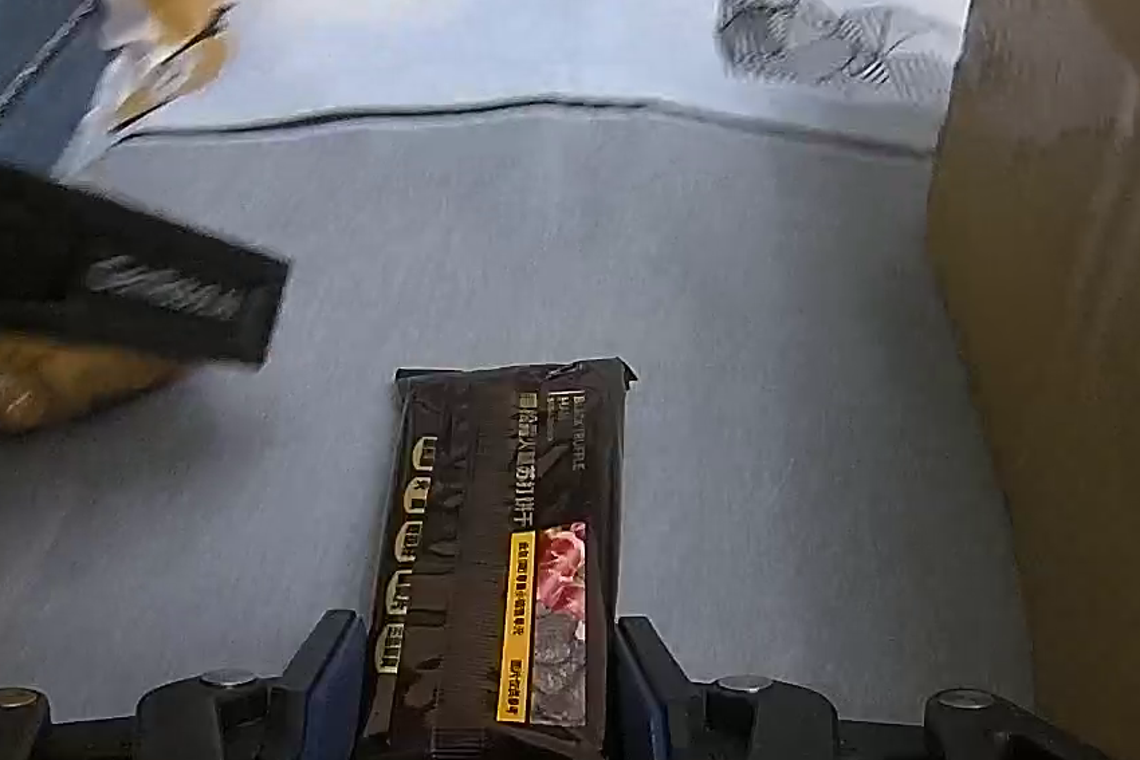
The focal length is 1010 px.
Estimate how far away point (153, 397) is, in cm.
24.3
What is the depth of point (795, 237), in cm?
25.8
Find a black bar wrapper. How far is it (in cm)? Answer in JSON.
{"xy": [494, 602], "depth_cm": 14.2}
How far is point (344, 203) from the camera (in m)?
0.282
